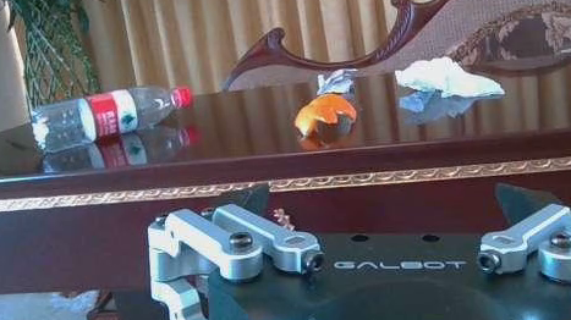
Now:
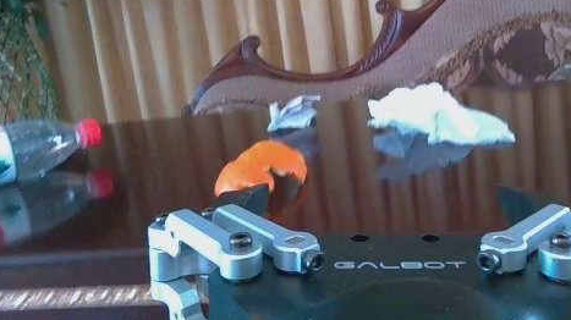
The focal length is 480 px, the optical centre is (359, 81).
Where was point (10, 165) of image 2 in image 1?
[134, 118]
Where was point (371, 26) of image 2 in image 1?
[385, 18]
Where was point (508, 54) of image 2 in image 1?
[511, 42]
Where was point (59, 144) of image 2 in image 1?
[161, 105]
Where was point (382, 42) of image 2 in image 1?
[396, 32]
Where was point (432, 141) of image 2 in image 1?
[444, 95]
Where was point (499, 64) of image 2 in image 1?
[504, 50]
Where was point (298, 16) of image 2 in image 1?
[318, 10]
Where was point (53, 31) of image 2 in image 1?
[90, 26]
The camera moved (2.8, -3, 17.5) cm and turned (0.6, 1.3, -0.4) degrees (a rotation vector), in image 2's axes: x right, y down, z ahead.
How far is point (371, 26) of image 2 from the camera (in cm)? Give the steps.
Match in image 1: (385, 18)
Lens distortion: small
Without the rotation = (385, 18) rotated by (-0.6, -1.3, 0.4) degrees = (374, 23)
Shift in x = 374 - 371 = 3 px, too small to triangulate
Estimated depth ≈ 242.0 cm
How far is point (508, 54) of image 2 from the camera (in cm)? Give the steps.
Match in image 1: (511, 42)
Lens distortion: small
Without the rotation = (511, 42) rotated by (-0.6, -1.3, 0.4) degrees = (499, 48)
Shift in x = 499 - 508 = -9 px, too small to triangulate
Estimated depth ≈ 155.2 cm
